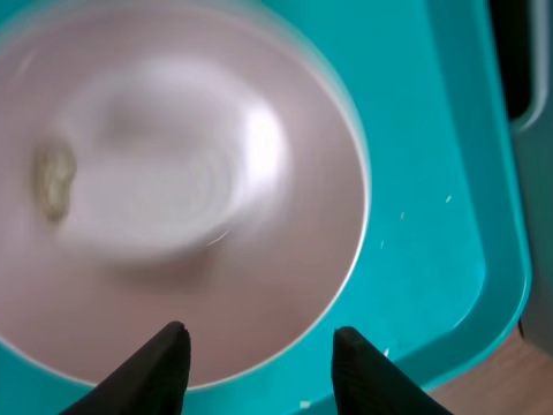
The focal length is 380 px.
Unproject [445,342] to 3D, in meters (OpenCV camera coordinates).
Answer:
(0.095, 0.077, 0.214)

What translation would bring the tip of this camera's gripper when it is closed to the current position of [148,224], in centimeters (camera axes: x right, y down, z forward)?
(-4.8, -2.7, 5.6)

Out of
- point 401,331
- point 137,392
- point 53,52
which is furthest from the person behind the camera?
point 401,331

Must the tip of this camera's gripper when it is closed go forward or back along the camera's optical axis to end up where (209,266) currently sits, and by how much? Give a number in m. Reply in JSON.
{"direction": "forward", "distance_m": 0.065}

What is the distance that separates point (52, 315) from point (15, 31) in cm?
10.2

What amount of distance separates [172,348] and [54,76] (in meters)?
0.10

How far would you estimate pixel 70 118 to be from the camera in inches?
5.17

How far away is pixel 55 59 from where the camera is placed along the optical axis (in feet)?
0.40

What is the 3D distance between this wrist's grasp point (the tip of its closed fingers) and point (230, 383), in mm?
115

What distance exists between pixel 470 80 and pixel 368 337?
135mm

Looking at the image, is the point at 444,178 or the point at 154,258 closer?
the point at 154,258

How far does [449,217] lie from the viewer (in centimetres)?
18.9

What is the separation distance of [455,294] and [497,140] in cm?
8.7

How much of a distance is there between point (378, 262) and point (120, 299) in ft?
0.40

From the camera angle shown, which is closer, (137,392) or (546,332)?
(137,392)

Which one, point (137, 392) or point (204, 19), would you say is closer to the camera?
point (137, 392)

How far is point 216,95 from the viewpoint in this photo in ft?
0.46

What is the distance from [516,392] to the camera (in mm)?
255

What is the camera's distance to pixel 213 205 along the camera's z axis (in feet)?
0.51

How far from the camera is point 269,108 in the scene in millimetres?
145

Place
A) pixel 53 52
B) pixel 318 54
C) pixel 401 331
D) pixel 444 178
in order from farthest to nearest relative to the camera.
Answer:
pixel 401 331 → pixel 444 178 → pixel 318 54 → pixel 53 52

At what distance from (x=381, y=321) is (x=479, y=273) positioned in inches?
2.35

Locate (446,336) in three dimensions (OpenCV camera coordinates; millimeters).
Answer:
(96, 73, 215)

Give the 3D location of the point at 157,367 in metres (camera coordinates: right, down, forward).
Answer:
(-0.022, 0.029, 0.067)

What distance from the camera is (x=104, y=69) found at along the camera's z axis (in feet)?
0.42

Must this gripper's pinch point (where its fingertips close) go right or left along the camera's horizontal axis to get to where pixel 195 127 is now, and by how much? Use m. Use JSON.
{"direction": "left", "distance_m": 0.027}

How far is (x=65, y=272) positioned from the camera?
0.14m
